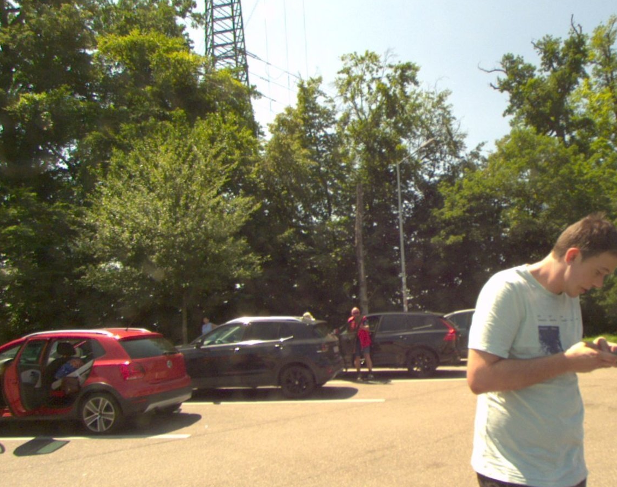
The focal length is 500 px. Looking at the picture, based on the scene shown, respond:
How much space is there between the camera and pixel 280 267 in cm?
2395

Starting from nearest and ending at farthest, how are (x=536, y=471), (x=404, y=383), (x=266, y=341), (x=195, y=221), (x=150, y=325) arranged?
(x=536, y=471)
(x=266, y=341)
(x=404, y=383)
(x=195, y=221)
(x=150, y=325)

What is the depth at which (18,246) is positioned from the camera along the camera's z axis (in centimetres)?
2426

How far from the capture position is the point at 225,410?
9351 mm

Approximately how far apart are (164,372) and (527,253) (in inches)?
955

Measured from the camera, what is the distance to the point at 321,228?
29.9 metres

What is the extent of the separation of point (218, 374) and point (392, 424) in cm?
391

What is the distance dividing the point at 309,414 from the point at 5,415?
15.2ft

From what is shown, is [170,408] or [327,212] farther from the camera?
[327,212]

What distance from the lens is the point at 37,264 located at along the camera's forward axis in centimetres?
2340

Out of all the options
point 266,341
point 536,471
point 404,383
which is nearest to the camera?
point 536,471

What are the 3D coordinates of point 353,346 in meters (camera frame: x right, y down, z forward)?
(1.10, 2.38, 11.34)

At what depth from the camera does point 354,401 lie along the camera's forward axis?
9421mm

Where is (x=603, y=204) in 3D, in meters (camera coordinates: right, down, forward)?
(16.62, -2.35, 25.97)

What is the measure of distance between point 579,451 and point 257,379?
8.63m

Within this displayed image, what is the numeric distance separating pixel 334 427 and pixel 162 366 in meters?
2.76

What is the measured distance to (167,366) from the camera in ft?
26.1

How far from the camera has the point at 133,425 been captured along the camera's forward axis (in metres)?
8.40

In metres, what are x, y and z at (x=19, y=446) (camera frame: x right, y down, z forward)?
(-3.99, 2.92, 7.59)

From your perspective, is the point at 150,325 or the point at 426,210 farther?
the point at 426,210

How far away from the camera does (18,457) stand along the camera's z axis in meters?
6.93

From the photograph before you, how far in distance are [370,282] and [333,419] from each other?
1939cm

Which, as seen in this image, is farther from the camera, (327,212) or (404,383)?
(327,212)
